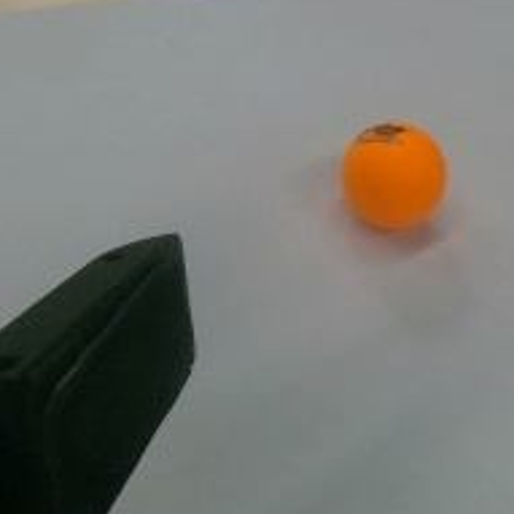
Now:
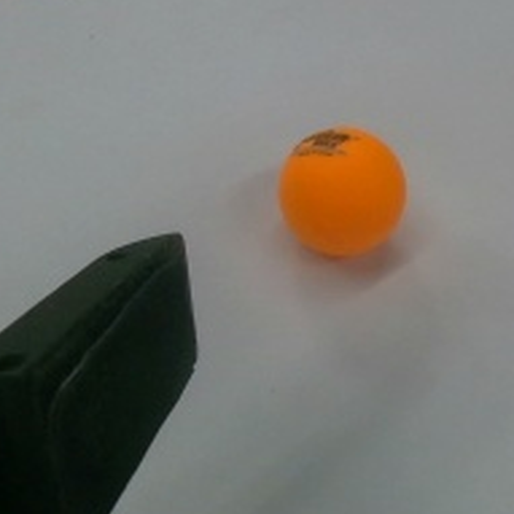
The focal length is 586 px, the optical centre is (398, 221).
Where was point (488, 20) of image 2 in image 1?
[510, 41]
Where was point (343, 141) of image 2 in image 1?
[399, 132]
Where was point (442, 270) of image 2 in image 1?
[473, 248]
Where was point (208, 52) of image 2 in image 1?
[268, 58]
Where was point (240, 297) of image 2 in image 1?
[305, 260]
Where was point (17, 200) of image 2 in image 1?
[116, 172]
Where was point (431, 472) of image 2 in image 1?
[467, 404]
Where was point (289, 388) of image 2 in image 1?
[348, 333]
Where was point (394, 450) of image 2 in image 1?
[435, 386]
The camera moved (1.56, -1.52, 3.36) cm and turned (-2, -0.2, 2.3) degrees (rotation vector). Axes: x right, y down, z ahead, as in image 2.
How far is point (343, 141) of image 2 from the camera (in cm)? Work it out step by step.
Same point in image 1: (399, 132)
Lens distortion: small
With the camera's turn undone = (399, 132) rotated by (2, 0.2, -2.3) degrees = (397, 111)
Shift in x = 397 - 343 = 54 px
Pixels from centre = 397 - 398 = -1 px
Depth = (focal length * move right - pixels from centre * move ahead) / shift = (586 * 1.56 - (-1) * 3.36) / 54 = (914.16 - (-3.36)) / 54 = 917.52 / 54 = 17.0 cm
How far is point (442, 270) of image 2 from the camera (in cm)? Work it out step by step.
Same point in image 1: (473, 248)
Lens distortion: small
With the camera's turn undone = (473, 248) rotated by (2, 0.2, -2.3) degrees = (476, 224)
Shift in y = 224 - 270 = -46 px
Pixels from centre = 224 - 221 = 3 px
Depth = (focal length * move down - pixels from centre * move ahead) / shift = (586 * (-1.52) - 3 * 3.36) / (-46) = (-890.72 - 10.08) / (-46) = -900.8 / (-46) = 19.6 cm
